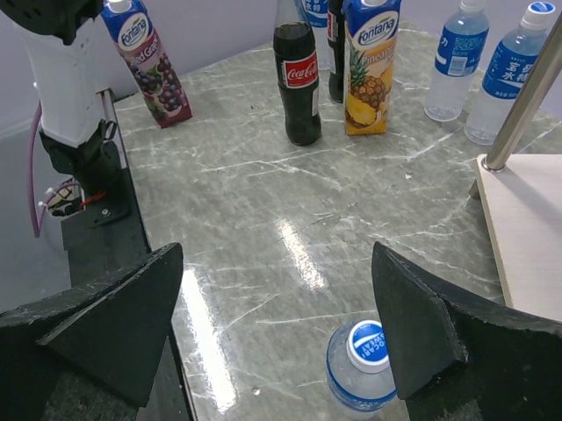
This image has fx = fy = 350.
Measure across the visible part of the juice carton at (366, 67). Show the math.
Physical size: about 7.0 cm
Edges: (345, 67), (392, 67)
Apparent size = 392 - 345 = 47 px
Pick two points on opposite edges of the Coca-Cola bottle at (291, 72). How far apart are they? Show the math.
Physical size: about 6.0 cm
Edges: (277, 74), (317, 70)
Apparent size = sqrt((317 - 277)^2 + (74 - 70)^2) = 40 px
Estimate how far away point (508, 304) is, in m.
0.371
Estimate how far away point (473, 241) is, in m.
0.478
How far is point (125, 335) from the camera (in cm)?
9.8
